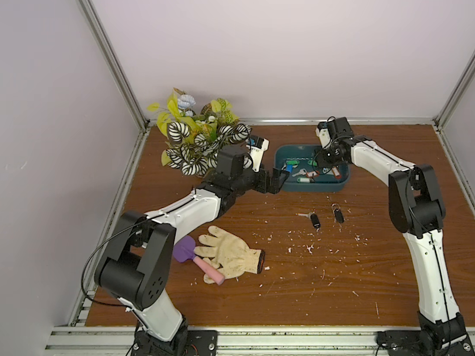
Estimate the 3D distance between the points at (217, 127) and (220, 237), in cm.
32.9
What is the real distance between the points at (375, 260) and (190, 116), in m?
0.685
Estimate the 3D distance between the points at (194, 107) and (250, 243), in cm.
45.3
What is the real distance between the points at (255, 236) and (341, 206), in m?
0.288
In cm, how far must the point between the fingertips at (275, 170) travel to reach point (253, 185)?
12.3
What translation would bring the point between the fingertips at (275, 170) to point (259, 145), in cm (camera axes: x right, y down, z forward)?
-4.3, -7.2, -10.0
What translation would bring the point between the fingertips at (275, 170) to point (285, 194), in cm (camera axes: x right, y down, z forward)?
3.5, 8.8, 11.1
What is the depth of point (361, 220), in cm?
97.4
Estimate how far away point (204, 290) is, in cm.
84.6
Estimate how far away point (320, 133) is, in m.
1.027
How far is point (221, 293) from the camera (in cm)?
83.9
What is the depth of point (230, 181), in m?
0.727
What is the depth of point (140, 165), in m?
1.128
